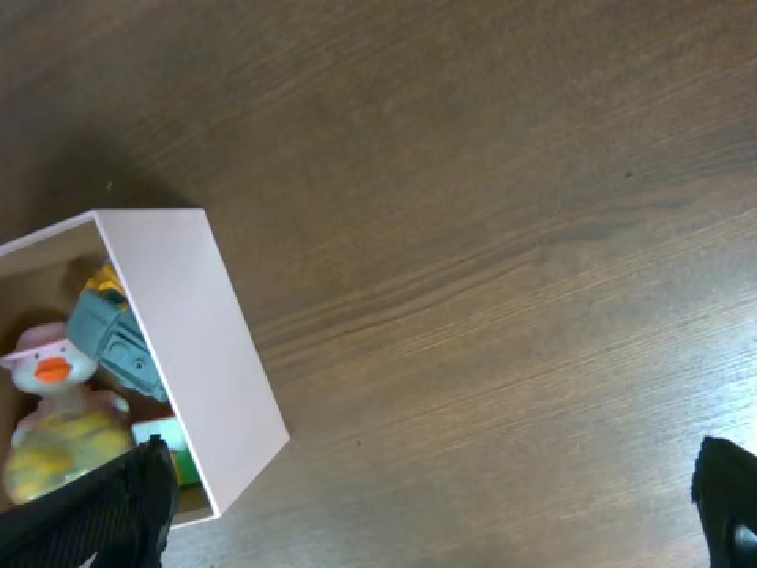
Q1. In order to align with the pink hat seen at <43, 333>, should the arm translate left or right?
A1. Confirmed: left.

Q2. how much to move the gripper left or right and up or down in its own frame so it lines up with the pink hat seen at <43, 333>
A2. It's 11 inches to the left and 5 inches down.

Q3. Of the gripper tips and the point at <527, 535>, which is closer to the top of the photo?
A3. The gripper tips are nearer the top of the photo than the point at <527, 535>.

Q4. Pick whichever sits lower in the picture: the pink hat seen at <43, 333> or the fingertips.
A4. The fingertips are lower in the picture.

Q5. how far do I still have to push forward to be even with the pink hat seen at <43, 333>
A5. 10 inches more.

